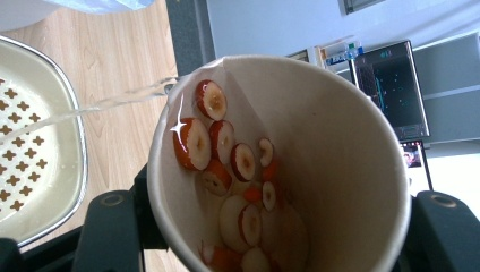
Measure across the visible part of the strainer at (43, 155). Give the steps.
Real size ≈ 13.0 cm
Endpoints: (43, 54), (43, 234)
Size in pixels = 234 − 54 = 180 px
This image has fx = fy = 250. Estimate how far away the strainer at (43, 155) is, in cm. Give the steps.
Depth = focal length × real size / size in pixels = 250 × 13.0 / 180 = 18.1 cm
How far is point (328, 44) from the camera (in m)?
1.332
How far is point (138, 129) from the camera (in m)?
0.404
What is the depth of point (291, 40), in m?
1.416
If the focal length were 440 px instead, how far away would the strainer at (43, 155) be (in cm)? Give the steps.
Depth = focal length × real size / size in pixels = 440 × 13.0 / 180 = 31.8 cm
